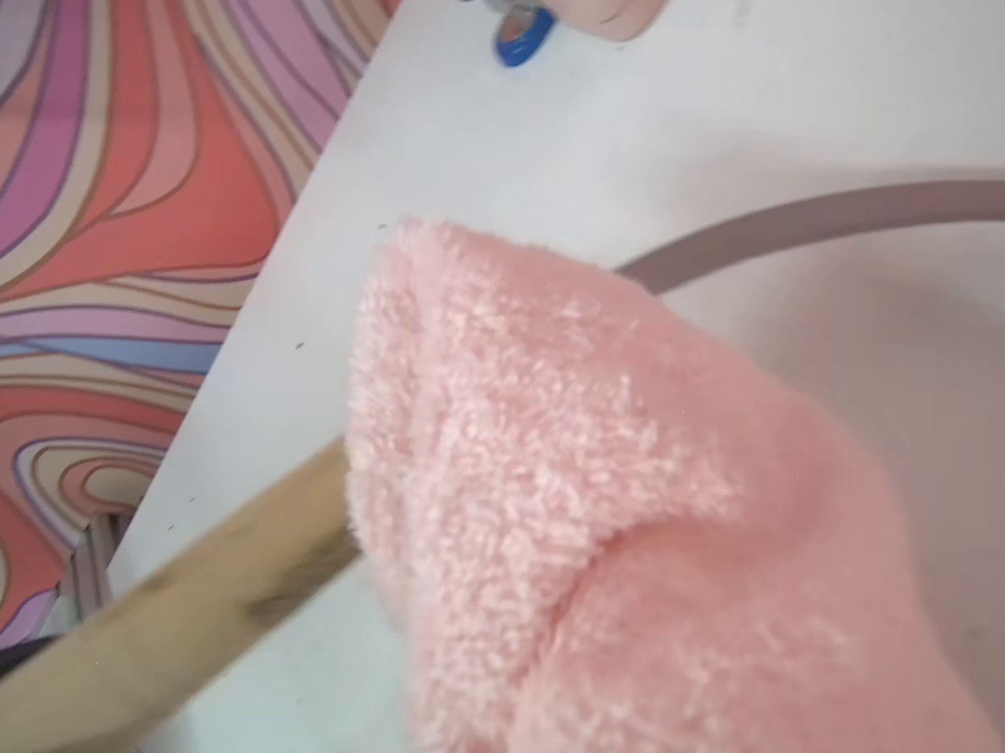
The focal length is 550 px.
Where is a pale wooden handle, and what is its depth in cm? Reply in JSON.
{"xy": [68, 713], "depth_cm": 9.9}
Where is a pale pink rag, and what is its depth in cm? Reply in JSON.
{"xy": [637, 496], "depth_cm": 6.4}
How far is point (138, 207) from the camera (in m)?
0.428
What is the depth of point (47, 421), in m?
0.450
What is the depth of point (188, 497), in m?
0.402
